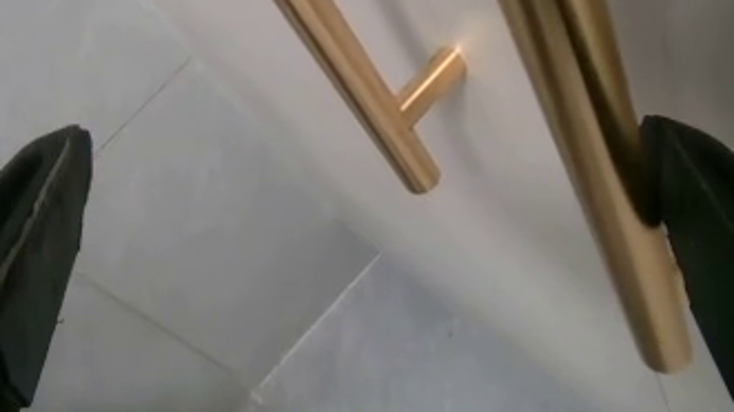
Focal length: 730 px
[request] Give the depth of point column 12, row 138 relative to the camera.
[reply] 0.543 meters
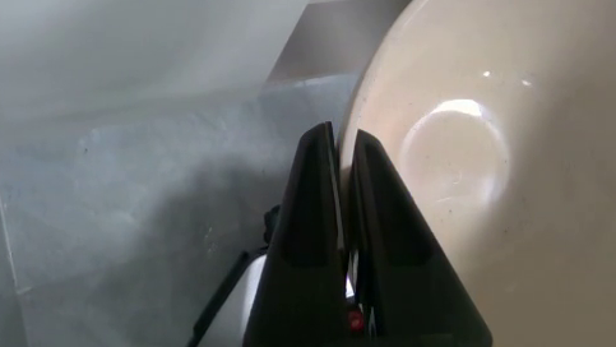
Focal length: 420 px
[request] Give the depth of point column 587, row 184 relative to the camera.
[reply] 0.167 meters
